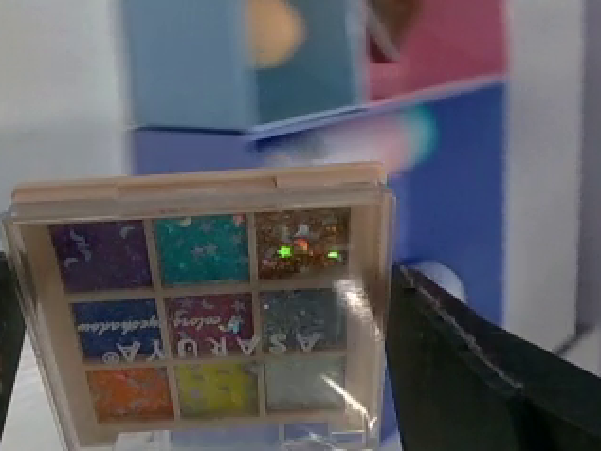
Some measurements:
- depth reading for the spot at pixel (x=158, y=448): 7 in.
- the spot at pixel (x=467, y=270) distance from lens: 19 in.
- camera-to-spot at pixel (x=78, y=196) distance: 5 in.
- depth to the spot at pixel (x=277, y=427): 6 in.
- the spot at pixel (x=327, y=144) vs the spot at pixel (x=198, y=431) farther: The spot at pixel (x=327, y=144).
